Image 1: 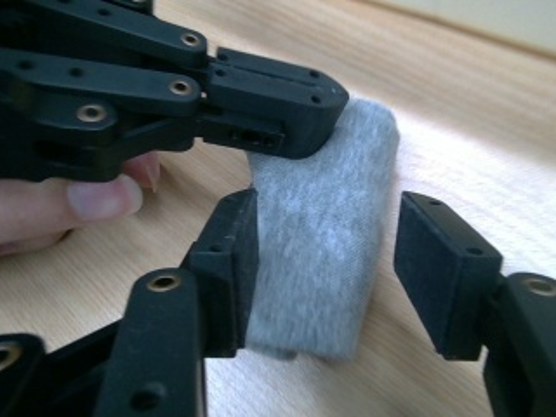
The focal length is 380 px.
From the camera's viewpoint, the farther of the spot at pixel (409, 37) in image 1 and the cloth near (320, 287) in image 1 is the spot at pixel (409, 37) in image 1.
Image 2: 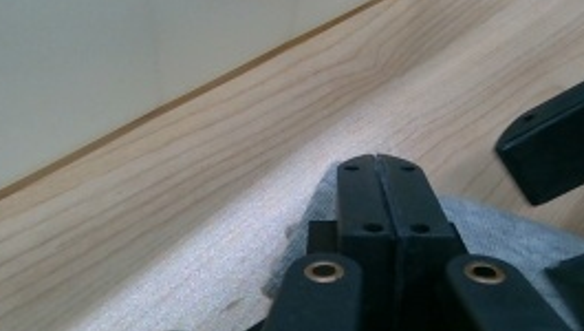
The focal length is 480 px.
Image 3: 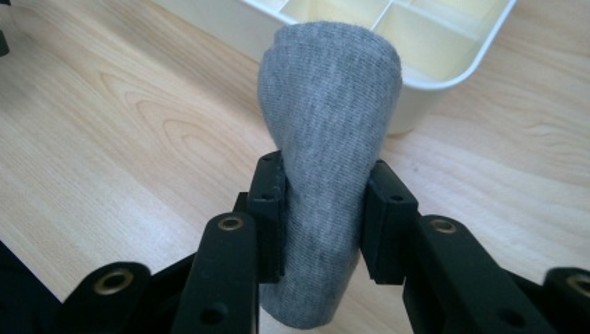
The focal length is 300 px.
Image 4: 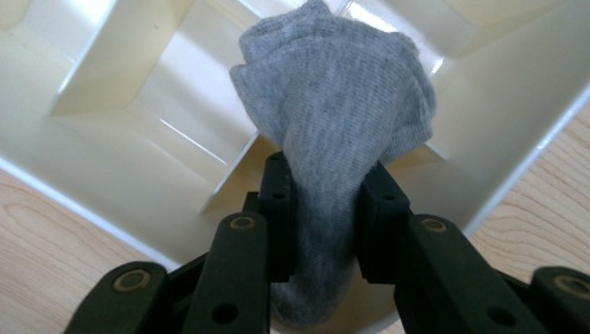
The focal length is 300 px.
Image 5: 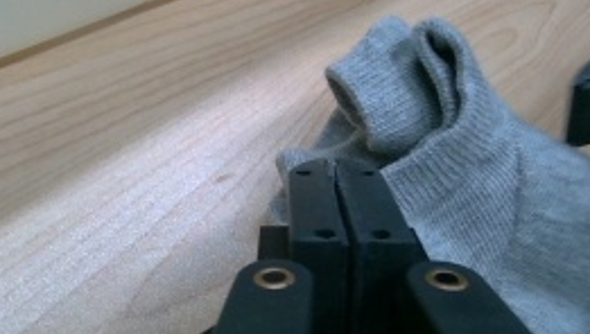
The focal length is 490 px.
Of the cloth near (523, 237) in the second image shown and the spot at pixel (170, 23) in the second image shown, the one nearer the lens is the cloth near (523, 237) in the second image shown.
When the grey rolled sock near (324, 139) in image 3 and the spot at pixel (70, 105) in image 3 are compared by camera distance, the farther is the spot at pixel (70, 105) in image 3.
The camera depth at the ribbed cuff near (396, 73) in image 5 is 9.9 cm.
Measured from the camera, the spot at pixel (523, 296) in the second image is 6.0 cm away.
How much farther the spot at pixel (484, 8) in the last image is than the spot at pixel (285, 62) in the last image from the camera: 6.1 cm.
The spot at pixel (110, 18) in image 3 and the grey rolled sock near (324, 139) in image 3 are 27.7 cm apart.
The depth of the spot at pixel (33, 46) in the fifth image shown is 13.3 cm.
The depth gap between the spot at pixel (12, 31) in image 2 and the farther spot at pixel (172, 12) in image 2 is 2.8 cm.
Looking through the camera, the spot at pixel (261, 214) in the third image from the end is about 7.7 cm away.
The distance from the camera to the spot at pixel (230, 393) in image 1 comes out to 12.5 cm.
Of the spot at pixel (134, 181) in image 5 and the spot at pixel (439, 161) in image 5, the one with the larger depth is the spot at pixel (134, 181) in image 5.
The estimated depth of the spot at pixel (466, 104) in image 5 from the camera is 9.7 cm.
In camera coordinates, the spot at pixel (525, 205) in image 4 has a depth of 15.9 cm.
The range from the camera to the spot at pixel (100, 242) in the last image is 11.0 cm.
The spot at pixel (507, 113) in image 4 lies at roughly 9.0 cm from the camera.
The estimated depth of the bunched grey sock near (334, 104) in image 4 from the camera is 8.1 cm.
